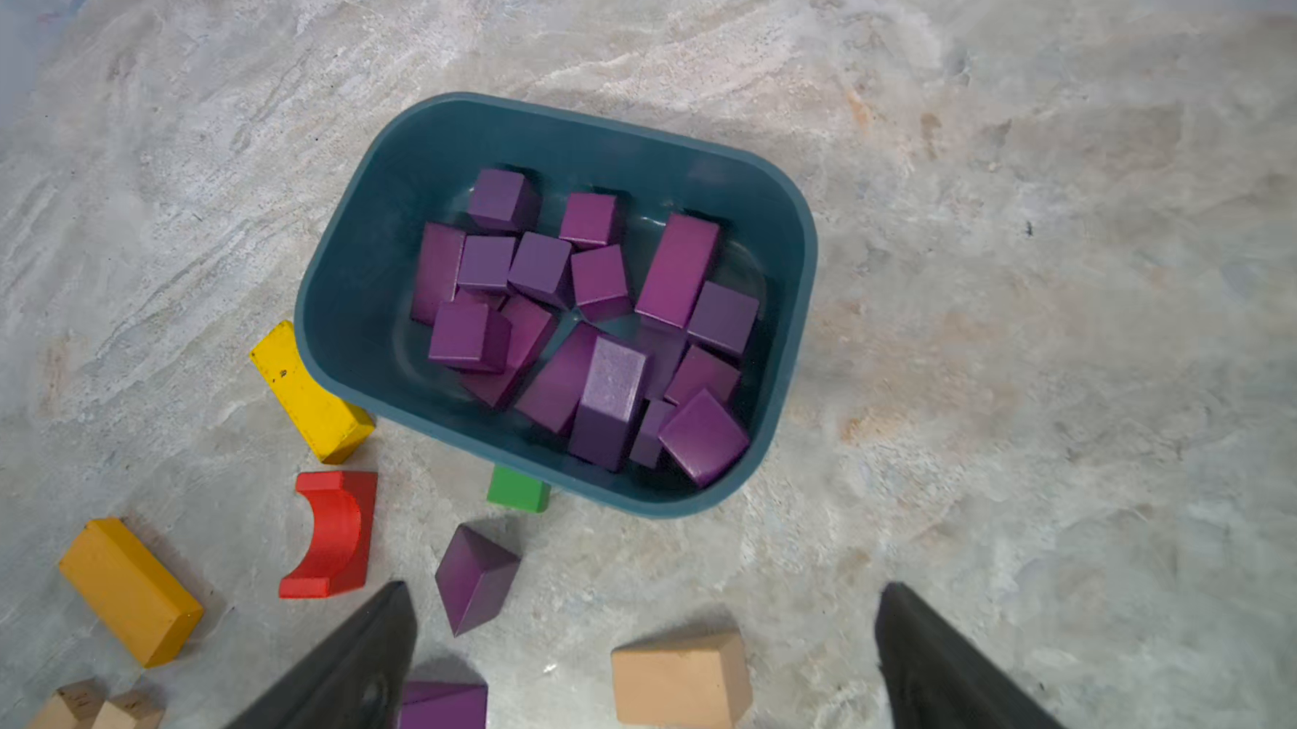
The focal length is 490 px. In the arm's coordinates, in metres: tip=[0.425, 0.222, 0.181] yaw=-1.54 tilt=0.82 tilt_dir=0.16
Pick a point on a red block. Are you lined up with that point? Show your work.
Red block: at (341, 495)
Where the gripper would land if it went straight down: (700, 554)
Gap right in the image: about -0.191 m
Gap up in the image: about 0.025 m
Image right, in the arm's axes = (cos(yaw), sin(yaw)) = (cos(-1.54), sin(-1.54)) = (0.031, -1.000)
Image up, in the arm's axes = (-sin(yaw), cos(yaw)) = (1.000, 0.031)
Move = gap right * image right + gap up * image up = -0.191 * (0.031, -1.000) + 0.025 * (1.000, 0.031) = (0.019, 0.192) m
Target = tip + move = (0.425, 0.222) + (0.019, 0.192) = (0.444, 0.414) m
Distance to move = sqrt(0.019^2 + 0.192^2) = 0.193 m
Lined up (within 0.02 m)? 0.193 >= 0.02, so no
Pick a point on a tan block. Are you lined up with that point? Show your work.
Tan block: at (680, 682)
Where the gripper would land if it went straight down: (700, 554)
Gap right in the image: about -0.010 m
Gap up in the image: about -0.049 m
Image right, in the arm's axes = (cos(yaw), sin(yaw)) = (cos(-1.54), sin(-1.54)) = (0.031, -1.000)
Image up, in the arm's axes = (-sin(yaw), cos(yaw)) = (1.000, 0.031)
Move = gap right * image right + gap up * image up = -0.010 * (0.031, -1.000) + (-0.049) * (1.000, 0.031) = (-0.049, 0.008) m
Target = tip + move = (0.425, 0.222) + (-0.049, 0.008) = (0.376, 0.230) m
Distance to move = sqrt((-0.049)^2 + 0.008^2) = 0.050 m
Lined up (within 0.02 m)? 0.050 >= 0.02, so no
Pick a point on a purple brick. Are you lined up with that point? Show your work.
Purple brick: at (704, 437)
Where the gripper would land if it went straight down: (700, 554)
Gap right in the image: about 0.004 m
Gap up in the image: about 0.047 m
Image right, in the arm's axes = (cos(yaw), sin(yaw)) = (cos(-1.54), sin(-1.54)) = (0.031, -1.000)
Image up, in the arm's axes = (-sin(yaw), cos(yaw)) = (1.000, 0.031)
Move = gap right * image right + gap up * image up = 0.004 * (0.031, -1.000) + 0.047 * (1.000, 0.031) = (0.047, -0.003) m
Target = tip + move = (0.425, 0.222) + (0.047, -0.003) = (0.472, 0.219) m
Distance to move = sqrt(0.047^2 + (-0.003)^2) = 0.047 m
Lined up (within 0.02 m)? 0.047 >= 0.02, so no
